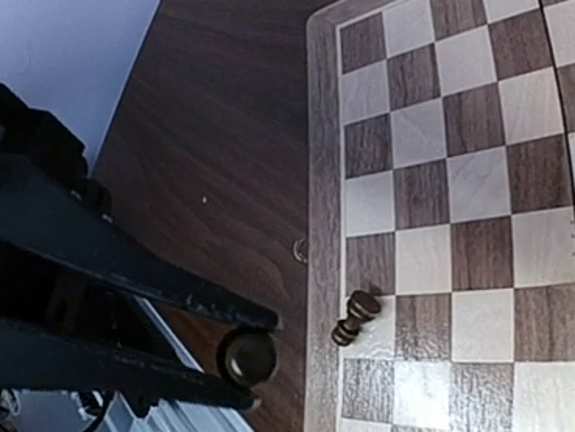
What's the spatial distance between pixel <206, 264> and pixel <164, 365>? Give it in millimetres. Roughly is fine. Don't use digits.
two hundred sixty-nine millimetres
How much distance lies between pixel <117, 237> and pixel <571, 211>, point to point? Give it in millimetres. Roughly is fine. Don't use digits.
one hundred seventy-one millimetres
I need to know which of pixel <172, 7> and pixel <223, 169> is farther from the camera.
pixel <172, 7>
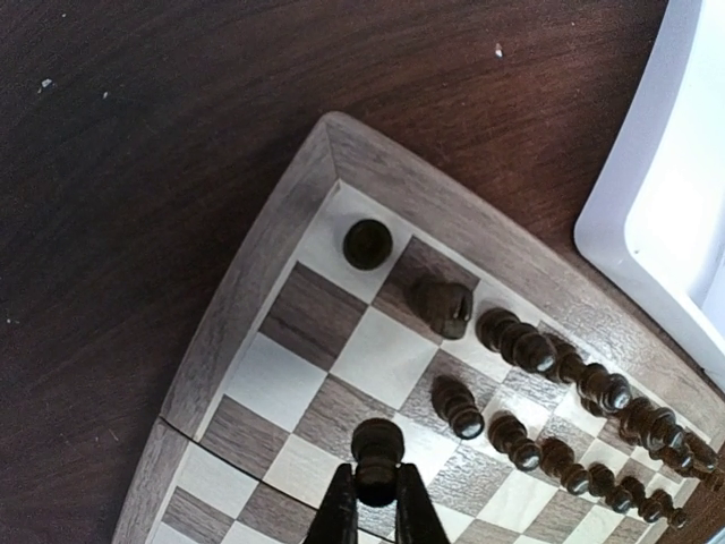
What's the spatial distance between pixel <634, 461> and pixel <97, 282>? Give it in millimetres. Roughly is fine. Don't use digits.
two hundred eighty-eight millimetres
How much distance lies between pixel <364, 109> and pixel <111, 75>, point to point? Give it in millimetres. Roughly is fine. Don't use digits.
one hundred thirty-nine millimetres
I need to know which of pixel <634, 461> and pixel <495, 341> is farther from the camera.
pixel <634, 461>
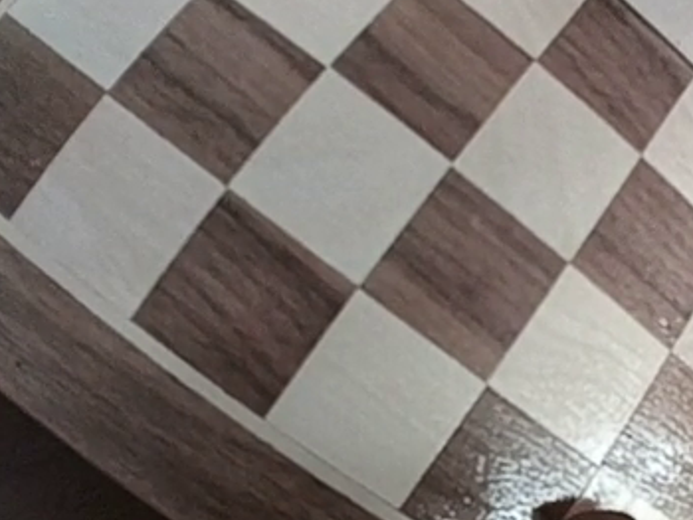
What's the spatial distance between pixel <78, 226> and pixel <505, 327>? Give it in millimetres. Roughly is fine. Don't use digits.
eighty-three millimetres
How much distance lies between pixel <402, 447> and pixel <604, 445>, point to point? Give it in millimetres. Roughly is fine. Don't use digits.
forty-three millimetres
